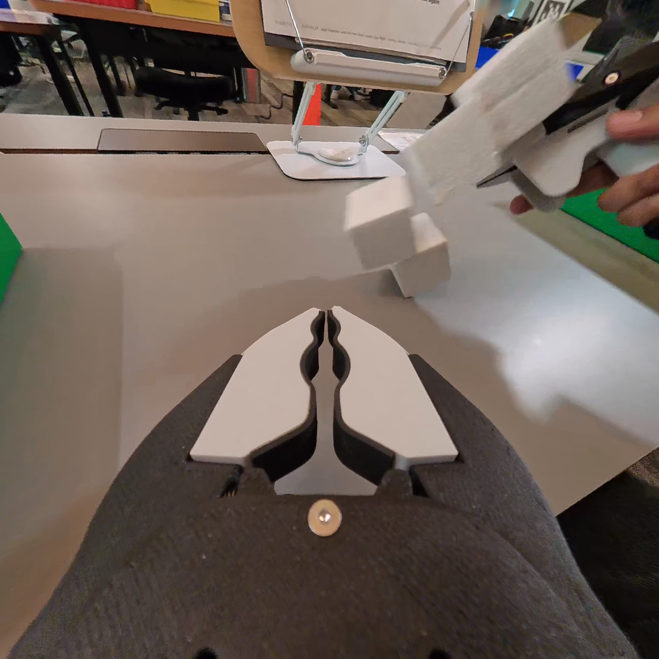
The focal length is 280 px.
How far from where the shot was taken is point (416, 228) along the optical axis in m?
0.26

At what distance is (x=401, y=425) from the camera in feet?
0.23

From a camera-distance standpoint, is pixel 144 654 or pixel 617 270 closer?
pixel 144 654

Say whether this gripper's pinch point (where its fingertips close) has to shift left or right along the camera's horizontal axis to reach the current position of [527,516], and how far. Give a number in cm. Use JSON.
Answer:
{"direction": "right", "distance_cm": 4.0}

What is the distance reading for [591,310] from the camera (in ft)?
0.99

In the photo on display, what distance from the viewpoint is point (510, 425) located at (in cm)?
20.0

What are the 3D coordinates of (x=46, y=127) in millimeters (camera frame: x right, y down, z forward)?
(-448, -320, 438)

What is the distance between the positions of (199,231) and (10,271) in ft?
0.51

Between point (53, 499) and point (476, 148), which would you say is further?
point (476, 148)

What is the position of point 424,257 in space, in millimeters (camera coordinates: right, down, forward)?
(85, -64, 246)

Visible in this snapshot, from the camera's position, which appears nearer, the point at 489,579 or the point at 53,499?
the point at 489,579

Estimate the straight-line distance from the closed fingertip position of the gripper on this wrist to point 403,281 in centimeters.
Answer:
14.2

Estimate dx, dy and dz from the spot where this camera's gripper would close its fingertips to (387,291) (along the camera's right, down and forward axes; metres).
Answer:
(0.061, -0.029, 0.137)

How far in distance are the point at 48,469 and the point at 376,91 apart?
543.5 cm

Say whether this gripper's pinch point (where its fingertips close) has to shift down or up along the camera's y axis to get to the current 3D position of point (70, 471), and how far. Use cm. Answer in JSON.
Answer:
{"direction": "down", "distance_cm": 8.6}

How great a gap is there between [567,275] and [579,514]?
264 mm

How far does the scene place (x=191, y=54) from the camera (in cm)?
130.6

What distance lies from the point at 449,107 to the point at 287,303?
278.1cm

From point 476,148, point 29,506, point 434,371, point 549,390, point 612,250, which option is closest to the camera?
point 434,371

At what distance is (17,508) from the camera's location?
0.14 m

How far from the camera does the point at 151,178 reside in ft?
1.22

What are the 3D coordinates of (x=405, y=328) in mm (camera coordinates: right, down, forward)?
(70, -1, 252)

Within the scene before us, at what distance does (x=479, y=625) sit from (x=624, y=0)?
1.255 ft

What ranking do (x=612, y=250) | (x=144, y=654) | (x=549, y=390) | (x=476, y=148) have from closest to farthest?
1. (x=144, y=654)
2. (x=476, y=148)
3. (x=549, y=390)
4. (x=612, y=250)

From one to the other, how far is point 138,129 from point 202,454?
640 millimetres

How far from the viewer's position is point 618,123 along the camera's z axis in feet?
0.61

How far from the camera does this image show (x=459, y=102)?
182 mm
